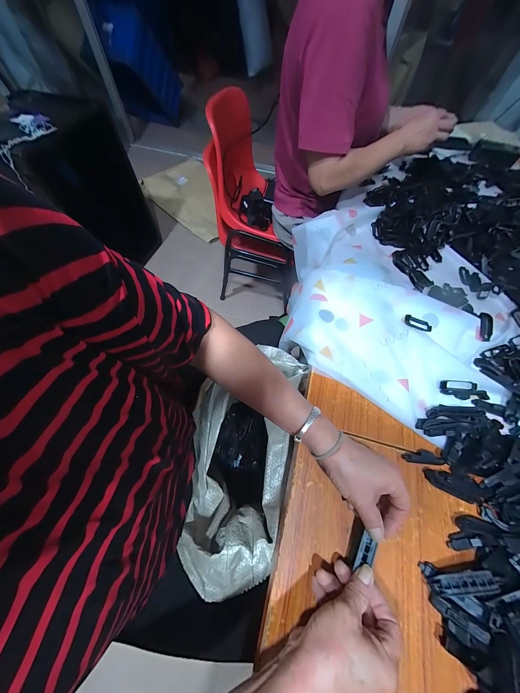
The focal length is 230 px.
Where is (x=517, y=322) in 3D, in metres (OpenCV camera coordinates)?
(0.524, -0.049, 0.472)

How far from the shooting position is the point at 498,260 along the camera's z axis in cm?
51.9

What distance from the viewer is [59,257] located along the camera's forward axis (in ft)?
0.518

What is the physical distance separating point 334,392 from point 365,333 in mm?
128

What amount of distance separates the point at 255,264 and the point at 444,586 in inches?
37.19

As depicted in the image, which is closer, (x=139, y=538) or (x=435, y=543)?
(x=139, y=538)

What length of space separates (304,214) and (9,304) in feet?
2.387

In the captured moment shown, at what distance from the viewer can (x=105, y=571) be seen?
185mm

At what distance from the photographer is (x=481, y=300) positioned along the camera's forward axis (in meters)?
0.497

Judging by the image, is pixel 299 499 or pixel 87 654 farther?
pixel 299 499

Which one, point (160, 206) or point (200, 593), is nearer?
point (200, 593)

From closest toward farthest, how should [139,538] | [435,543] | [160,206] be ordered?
[139,538], [435,543], [160,206]

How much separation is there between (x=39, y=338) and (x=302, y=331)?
376 millimetres

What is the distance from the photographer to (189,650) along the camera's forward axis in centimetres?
34.3

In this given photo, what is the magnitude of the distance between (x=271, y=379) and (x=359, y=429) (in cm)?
18.7

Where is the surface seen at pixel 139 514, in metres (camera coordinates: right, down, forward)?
(-0.116, 0.162, 0.223)

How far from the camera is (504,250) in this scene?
1.704 ft

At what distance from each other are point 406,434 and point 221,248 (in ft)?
4.113

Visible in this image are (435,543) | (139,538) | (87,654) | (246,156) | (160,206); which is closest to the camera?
(87,654)

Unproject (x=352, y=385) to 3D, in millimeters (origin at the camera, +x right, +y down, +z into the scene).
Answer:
(157, 67, 396)

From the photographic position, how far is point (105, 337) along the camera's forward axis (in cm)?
19.7

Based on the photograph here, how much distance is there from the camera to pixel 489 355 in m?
0.429

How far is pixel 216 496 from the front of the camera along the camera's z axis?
432mm
